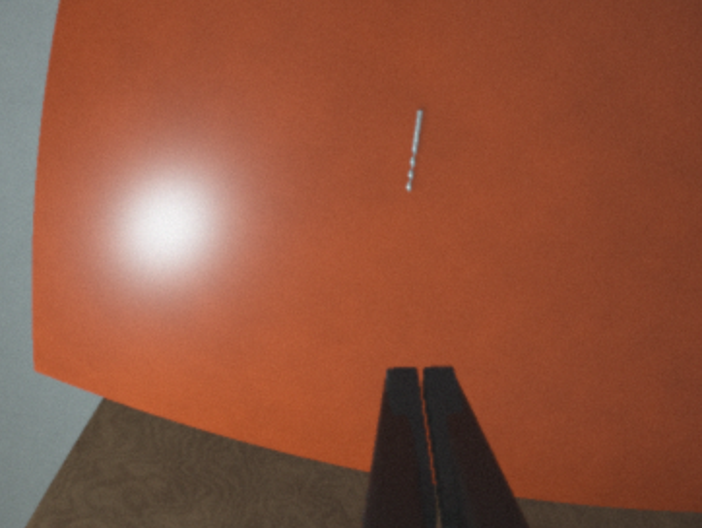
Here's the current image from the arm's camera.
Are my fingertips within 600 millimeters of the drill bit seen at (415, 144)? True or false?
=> True.
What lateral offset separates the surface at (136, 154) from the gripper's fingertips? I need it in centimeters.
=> 17.8 centimeters left.
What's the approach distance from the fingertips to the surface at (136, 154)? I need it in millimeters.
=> 277 millimeters.
